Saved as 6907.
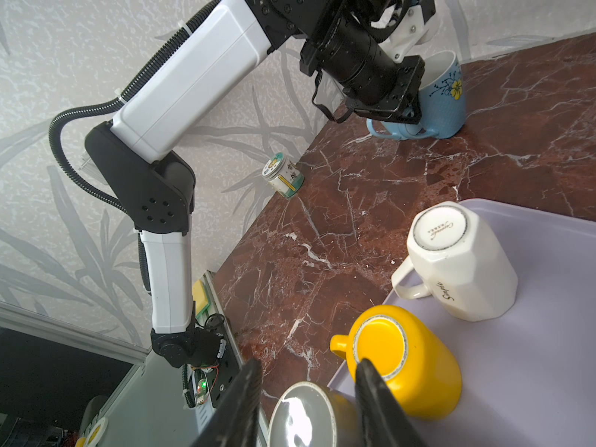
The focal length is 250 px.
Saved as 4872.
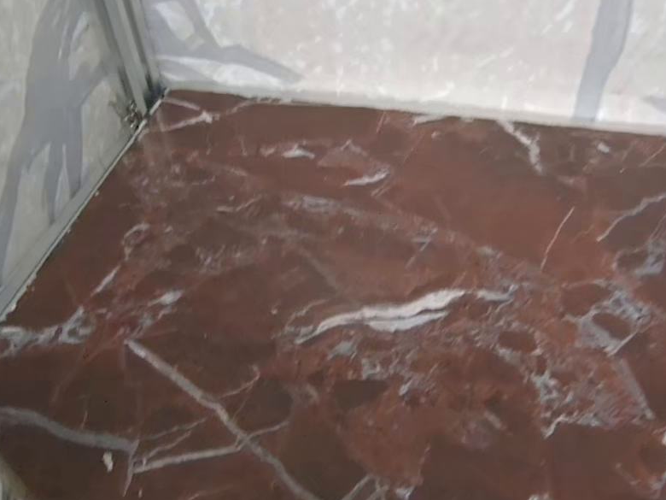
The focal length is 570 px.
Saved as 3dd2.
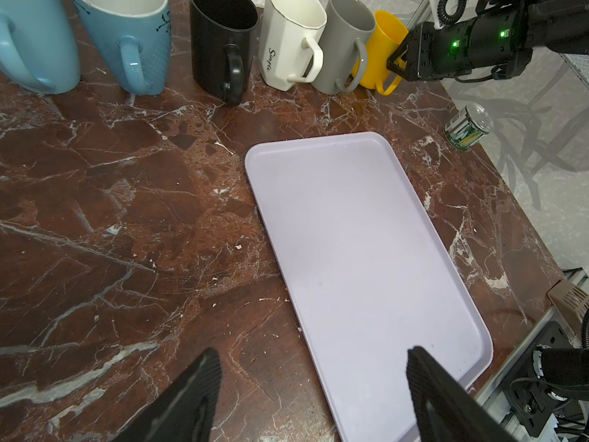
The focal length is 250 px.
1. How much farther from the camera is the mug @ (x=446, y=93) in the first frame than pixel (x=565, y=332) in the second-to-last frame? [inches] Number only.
1.8
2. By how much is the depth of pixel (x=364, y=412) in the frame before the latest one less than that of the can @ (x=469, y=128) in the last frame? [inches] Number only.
7.7
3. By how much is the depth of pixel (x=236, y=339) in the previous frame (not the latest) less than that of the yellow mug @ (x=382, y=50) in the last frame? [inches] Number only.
3.8
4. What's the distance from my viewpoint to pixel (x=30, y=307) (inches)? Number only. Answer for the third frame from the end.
24.9
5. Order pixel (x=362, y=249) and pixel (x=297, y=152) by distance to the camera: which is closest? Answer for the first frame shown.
pixel (x=362, y=249)
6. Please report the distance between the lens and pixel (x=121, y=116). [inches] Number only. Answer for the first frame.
10.1
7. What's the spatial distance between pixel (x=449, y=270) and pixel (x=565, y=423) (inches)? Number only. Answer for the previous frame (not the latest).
4.0
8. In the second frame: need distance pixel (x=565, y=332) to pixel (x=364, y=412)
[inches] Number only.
4.7
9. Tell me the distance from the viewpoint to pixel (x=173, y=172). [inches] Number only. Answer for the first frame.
12.6
